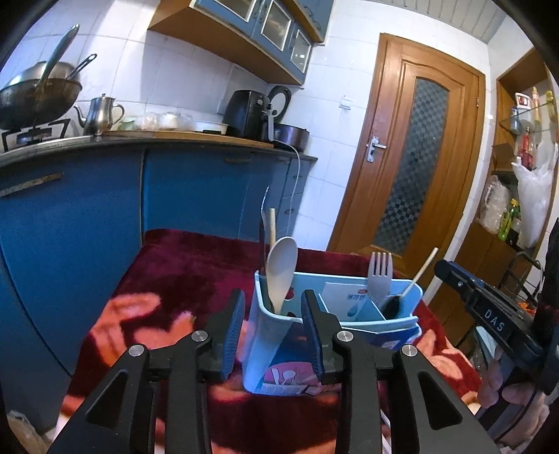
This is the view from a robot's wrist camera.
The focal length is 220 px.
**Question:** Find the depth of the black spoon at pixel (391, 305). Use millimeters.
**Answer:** 218 mm.

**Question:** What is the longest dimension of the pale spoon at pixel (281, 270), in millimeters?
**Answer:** 57 mm.

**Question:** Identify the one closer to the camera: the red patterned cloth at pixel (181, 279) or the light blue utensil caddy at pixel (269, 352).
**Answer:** The light blue utensil caddy.

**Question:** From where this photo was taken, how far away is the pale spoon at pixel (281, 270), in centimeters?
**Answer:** 17.3 cm.

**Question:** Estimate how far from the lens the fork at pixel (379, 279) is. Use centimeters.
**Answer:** 20.0 cm.

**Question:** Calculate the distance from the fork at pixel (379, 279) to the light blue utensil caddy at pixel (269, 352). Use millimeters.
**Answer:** 131 mm.

